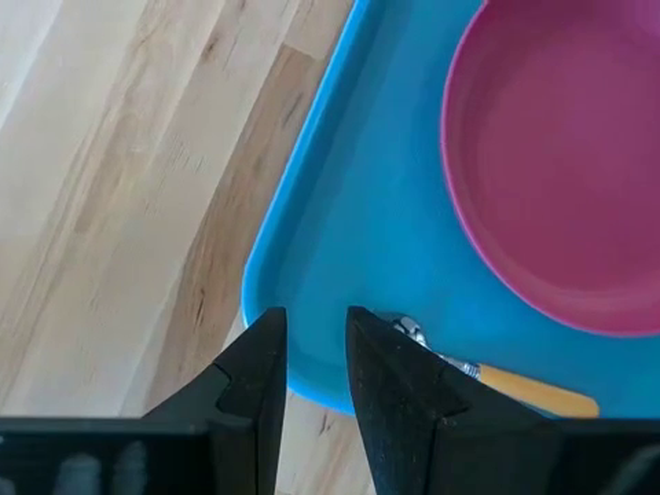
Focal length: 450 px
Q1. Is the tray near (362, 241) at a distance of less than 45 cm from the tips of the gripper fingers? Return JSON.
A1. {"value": true}

